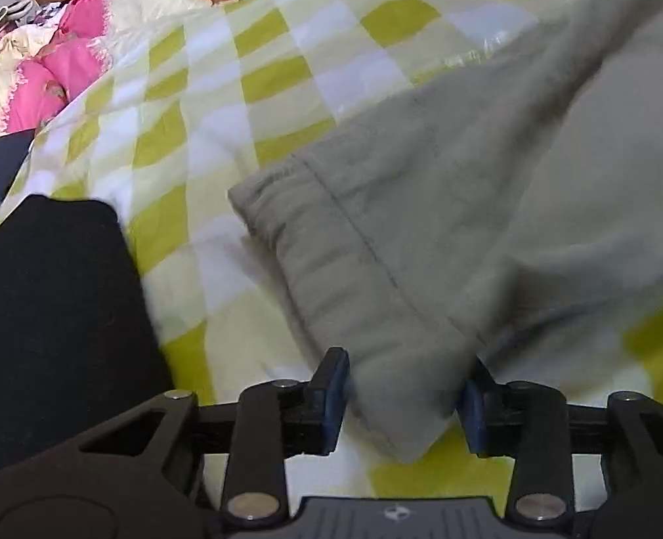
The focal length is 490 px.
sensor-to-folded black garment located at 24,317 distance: 25.8 centimeters
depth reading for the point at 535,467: 6.9 centimeters
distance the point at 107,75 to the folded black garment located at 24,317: 43.0 centimeters
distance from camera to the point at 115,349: 24.3 centimeters
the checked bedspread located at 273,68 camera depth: 37.6 centimeters
